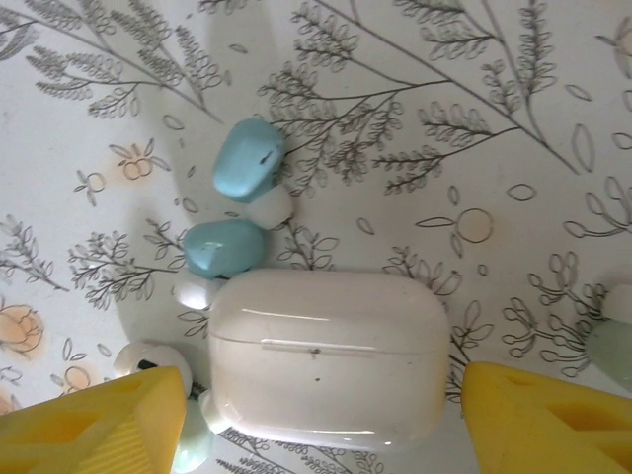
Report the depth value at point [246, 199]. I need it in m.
0.100m

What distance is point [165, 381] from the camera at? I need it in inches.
3.3in

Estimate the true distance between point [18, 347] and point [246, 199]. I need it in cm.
9.7cm

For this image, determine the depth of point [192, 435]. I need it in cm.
10.5cm

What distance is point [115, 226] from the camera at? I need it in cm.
11.5cm

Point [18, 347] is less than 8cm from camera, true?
no

